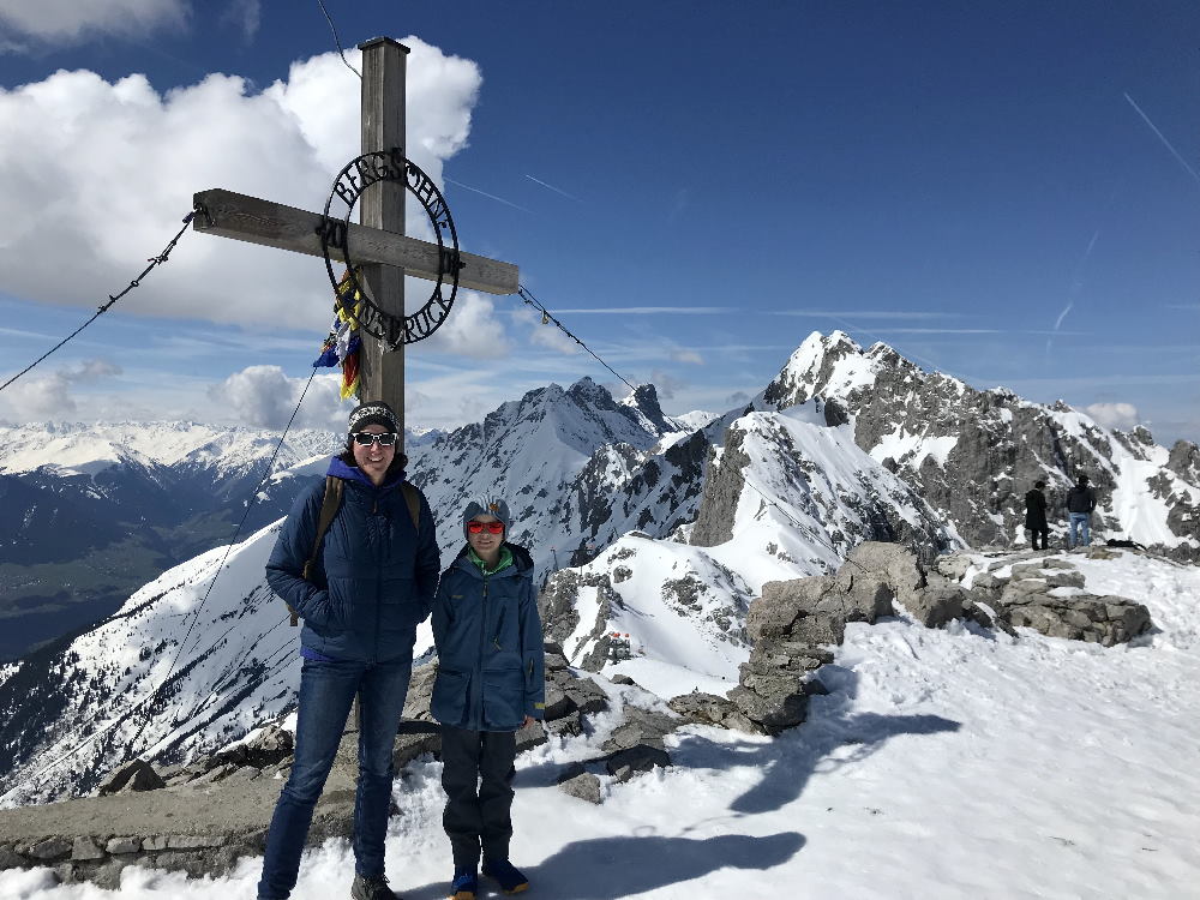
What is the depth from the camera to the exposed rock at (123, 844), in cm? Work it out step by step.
Opposite edges: (105, 846), (140, 845)
True span across the line of sight ≈ 30.0 cm
Span in pixels = √((140 - 105)² + (846 - 845)²) = 35 px
Focal length ≈ 670 px
Distance = focal length · true span / span in pixels = 670 · 30.0 / 35 = 574.3 cm
